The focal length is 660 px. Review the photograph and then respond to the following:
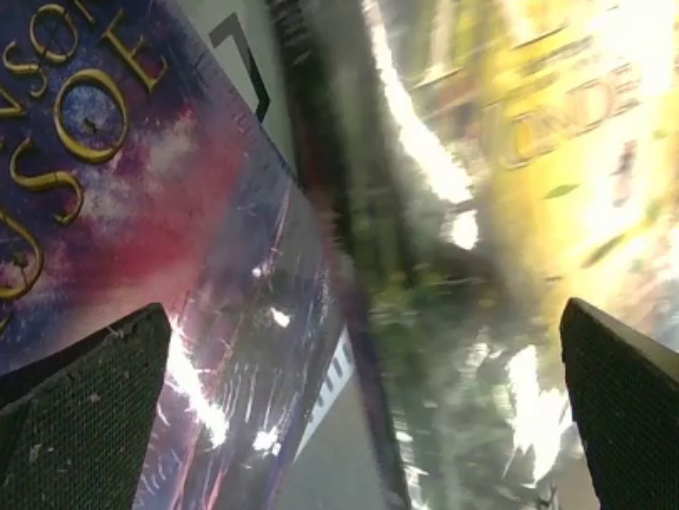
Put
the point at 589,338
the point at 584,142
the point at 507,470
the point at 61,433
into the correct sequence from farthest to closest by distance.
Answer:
the point at 507,470 > the point at 584,142 > the point at 589,338 > the point at 61,433

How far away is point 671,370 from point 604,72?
0.250 ft

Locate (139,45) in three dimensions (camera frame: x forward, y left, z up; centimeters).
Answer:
(16.5, 5.0, 5.3)

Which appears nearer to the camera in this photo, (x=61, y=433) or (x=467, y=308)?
(x=61, y=433)

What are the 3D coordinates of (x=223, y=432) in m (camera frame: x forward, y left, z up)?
(0.210, 0.036, -0.056)

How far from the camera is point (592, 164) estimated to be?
0.154m

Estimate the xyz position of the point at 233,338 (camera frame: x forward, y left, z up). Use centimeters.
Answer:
(20.9, 3.3, -2.6)

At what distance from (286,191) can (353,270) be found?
0.099 m

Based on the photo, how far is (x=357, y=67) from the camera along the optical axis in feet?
0.373

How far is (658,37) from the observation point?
153 mm

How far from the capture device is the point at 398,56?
0.376 ft

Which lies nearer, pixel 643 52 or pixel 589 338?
pixel 589 338

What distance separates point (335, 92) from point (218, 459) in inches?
5.35

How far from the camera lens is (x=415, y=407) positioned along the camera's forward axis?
147 millimetres

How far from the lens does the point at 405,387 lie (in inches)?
5.64

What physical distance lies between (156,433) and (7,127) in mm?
91

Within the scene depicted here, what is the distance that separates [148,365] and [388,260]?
0.182ft

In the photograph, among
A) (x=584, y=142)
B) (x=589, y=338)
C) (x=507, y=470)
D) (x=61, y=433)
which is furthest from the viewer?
(x=507, y=470)

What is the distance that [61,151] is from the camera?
0.149m

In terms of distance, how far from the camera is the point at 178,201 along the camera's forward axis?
0.182 meters

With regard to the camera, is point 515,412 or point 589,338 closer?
point 589,338

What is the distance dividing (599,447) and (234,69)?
166mm

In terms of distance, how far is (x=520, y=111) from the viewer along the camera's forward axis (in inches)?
5.31
